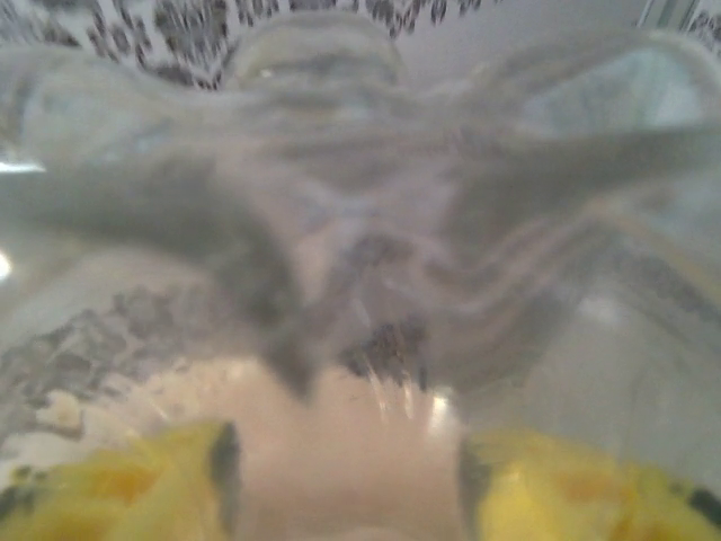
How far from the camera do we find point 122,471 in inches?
2.80

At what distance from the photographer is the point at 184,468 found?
70 mm

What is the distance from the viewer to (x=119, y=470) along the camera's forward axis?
0.071 meters

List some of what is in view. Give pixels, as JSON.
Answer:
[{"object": "crushed clear bottle", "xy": [372, 225]}]

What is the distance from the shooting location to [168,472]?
0.231 ft

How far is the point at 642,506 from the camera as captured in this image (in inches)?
2.42

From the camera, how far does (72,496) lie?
0.061 meters
